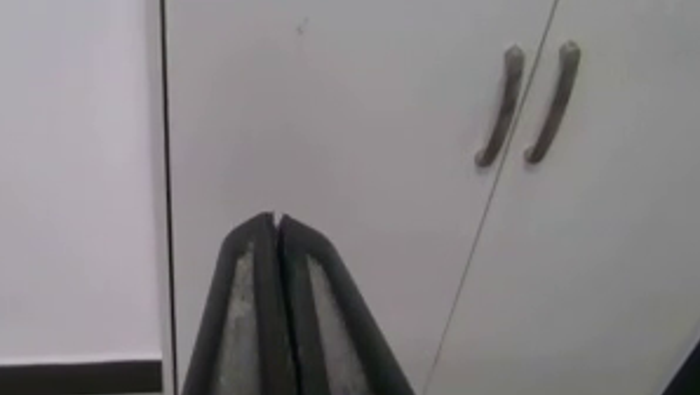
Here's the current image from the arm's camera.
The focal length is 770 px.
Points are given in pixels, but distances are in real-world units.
distance from pixel (489, 17) to pixel (438, 304) is roughly 23.6 cm
distance from pixel (454, 15) to pixel (221, 168) is roughly 15.5 cm
distance from pixel (412, 161) to pixel (463, 22) is roughly 9.3 cm
Between pixel (438, 304) and pixel (221, 168), the one closer to the camera is pixel (221, 168).
Relative to the camera, pixel (454, 15) sits at a depth of 44.2 cm.
